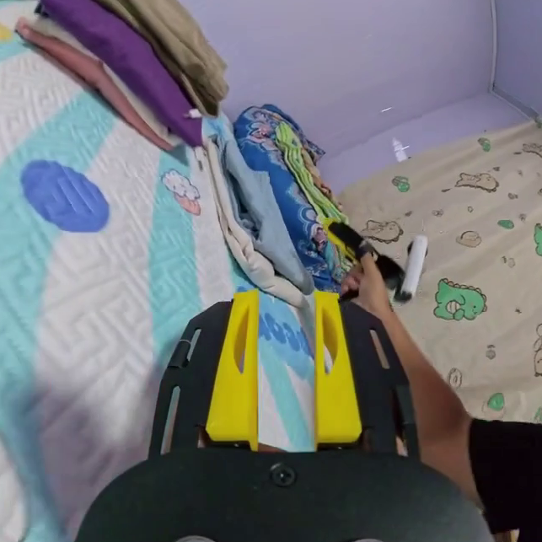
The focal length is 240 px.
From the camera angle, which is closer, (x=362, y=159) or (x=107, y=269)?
(x=107, y=269)

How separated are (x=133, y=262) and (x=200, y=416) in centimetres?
17.7

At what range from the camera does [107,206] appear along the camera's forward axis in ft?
0.637

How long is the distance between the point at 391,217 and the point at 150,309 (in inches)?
54.07

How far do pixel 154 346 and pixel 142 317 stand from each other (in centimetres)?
2.6

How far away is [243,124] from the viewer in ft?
3.928

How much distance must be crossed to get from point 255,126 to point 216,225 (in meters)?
1.027

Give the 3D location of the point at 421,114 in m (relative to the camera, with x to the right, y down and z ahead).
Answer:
(1.250, -1.383, 1.526)

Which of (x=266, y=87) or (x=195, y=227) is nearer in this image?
(x=195, y=227)

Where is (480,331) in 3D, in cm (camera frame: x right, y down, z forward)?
(96.6, 26.2, 79.6)

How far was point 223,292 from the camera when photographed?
1.063 ft

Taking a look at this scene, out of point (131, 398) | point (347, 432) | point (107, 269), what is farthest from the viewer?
point (107, 269)

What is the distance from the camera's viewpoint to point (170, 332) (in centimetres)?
19.6

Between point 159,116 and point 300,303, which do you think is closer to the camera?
point 159,116

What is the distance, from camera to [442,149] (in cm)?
125.5

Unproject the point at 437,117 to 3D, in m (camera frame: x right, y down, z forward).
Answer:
(1.334, -1.316, 1.431)

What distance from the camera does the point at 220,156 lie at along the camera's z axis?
0.547m

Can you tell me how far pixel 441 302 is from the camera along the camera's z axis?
92.3cm

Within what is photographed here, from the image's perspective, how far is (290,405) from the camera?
1.001ft

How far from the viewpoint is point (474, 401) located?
71.4cm

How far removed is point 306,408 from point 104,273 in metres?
0.345

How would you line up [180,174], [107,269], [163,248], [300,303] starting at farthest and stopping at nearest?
1. [300,303]
2. [180,174]
3. [163,248]
4. [107,269]

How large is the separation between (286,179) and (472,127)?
1.660m
